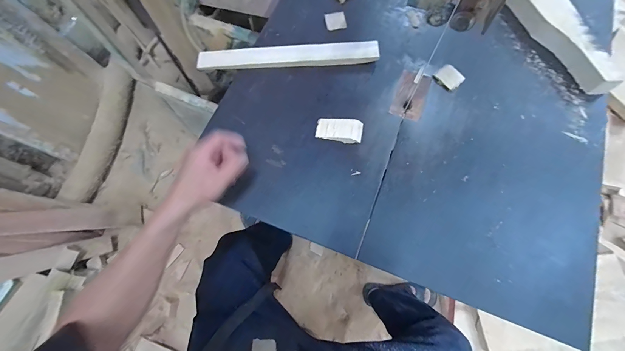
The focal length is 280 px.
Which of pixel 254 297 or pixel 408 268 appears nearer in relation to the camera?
pixel 408 268

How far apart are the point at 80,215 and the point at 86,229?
56 mm

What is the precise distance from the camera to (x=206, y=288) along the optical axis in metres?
0.613

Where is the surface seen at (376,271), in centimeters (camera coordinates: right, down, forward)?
(24.4, 36.5, 107.9)

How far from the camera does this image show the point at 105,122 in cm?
127.6

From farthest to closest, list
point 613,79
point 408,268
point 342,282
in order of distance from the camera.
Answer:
point 342,282 > point 613,79 > point 408,268

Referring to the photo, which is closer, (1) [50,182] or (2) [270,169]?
(2) [270,169]

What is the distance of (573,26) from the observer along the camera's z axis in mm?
541

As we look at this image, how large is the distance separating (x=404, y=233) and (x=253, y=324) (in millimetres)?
320

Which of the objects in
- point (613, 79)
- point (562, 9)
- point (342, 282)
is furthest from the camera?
point (342, 282)

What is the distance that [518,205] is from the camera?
0.474m

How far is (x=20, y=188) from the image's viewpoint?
107.1 cm

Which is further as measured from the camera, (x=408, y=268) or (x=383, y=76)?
(x=383, y=76)

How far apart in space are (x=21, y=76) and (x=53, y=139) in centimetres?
23.9

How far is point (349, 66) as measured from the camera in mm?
578

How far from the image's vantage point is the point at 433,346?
1.844ft

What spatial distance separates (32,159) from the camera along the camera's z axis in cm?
115.3

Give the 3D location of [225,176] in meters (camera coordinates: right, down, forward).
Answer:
(-0.126, 0.001, 0.408)

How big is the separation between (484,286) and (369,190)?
0.228 metres

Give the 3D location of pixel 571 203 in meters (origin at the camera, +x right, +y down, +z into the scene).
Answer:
(0.433, 0.047, 0.472)

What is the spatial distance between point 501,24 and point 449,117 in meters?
0.275

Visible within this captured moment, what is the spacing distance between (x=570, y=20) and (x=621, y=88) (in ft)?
2.869

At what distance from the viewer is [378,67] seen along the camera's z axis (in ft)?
1.886
